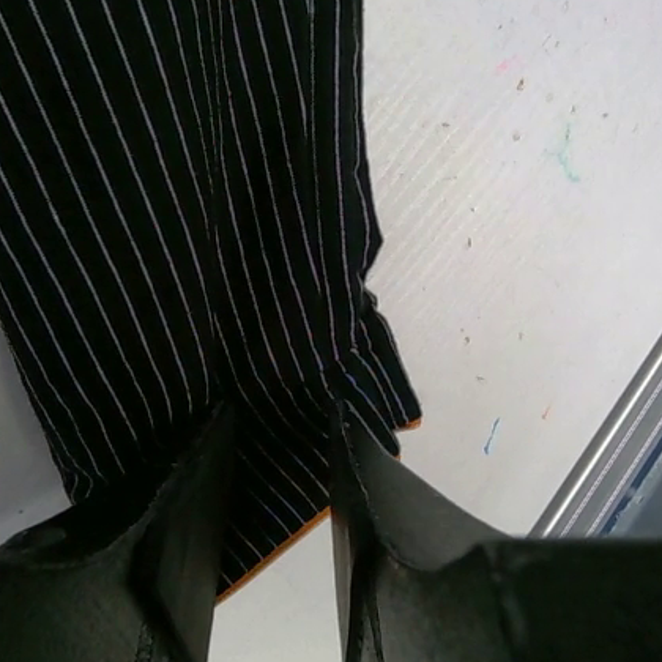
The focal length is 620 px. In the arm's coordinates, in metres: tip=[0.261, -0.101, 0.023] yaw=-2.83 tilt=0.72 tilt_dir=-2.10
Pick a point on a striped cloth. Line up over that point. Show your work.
Striped cloth: at (144, 98)
Going straight down, the gripper lands at: (266, 398)
Gap right in the picture ≈ -0.023 m
Gap up in the picture ≈ 0.071 m
Picture right, in the arm's axes = (cos(yaw), sin(yaw)) = (cos(-2.83), sin(-2.83)) = (-0.952, -0.307)
Picture up, in the arm's axes = (-sin(yaw), cos(yaw)) = (0.307, -0.952)
Move = gap right × picture right + gap up × picture up = -0.023 × (-0.952, -0.307) + 0.071 × (0.307, -0.952) = (0.044, -0.061) m
Target = tip + move = (0.261, -0.101) + (0.044, -0.061) = (0.305, -0.162) m
Length of the move = √(0.044² + (-0.061)²) = 0.075 m
Lined up to begin with (within 0.02 m)? 0.075 ≥ 0.02, so no
